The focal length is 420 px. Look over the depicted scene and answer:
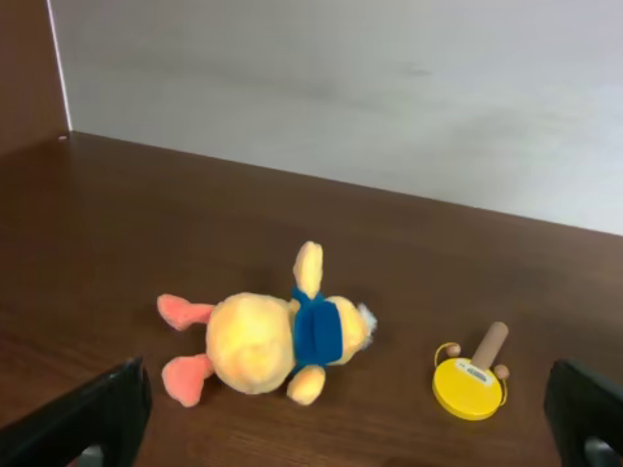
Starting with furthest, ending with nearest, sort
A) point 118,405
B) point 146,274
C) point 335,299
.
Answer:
1. point 146,274
2. point 335,299
3. point 118,405

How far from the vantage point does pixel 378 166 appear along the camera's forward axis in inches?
24.13

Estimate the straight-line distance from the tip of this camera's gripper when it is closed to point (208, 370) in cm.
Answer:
22.5

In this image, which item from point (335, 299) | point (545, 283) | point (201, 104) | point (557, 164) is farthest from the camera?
point (201, 104)

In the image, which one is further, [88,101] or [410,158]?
[88,101]

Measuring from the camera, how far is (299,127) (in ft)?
2.034

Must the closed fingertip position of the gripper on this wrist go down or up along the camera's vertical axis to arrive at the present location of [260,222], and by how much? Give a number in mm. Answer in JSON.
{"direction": "up", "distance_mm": 47}

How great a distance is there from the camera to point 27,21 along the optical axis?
0.625 metres

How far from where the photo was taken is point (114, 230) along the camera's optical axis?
0.471 meters

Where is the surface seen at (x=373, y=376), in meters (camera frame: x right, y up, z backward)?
(0.047, -0.109, -0.316)

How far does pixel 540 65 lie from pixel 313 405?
0.480 metres

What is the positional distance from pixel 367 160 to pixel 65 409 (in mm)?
570

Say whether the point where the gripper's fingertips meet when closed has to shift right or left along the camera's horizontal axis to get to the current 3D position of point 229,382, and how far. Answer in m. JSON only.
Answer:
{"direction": "left", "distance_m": 0.060}

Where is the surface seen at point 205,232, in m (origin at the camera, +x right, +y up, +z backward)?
(-0.116, 0.001, -0.480)

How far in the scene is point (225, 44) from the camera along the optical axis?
1.958 feet

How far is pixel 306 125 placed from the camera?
61.6 cm

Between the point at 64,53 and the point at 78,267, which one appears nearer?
the point at 78,267

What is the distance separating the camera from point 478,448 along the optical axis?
0.268m

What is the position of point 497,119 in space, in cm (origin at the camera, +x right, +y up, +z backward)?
(24.8, 15.1, -53.9)

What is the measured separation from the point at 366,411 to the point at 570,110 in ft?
1.520

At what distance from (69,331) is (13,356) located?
0.036m

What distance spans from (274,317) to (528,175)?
44.8 cm

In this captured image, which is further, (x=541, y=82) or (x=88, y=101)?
(x=88, y=101)

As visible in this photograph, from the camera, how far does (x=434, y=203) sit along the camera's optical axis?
603 mm

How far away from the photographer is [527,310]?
0.398 meters

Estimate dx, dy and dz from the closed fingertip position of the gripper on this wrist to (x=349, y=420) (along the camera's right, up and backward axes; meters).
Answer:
(0.018, -0.092, -0.187)

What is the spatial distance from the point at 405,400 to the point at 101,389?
0.258 meters
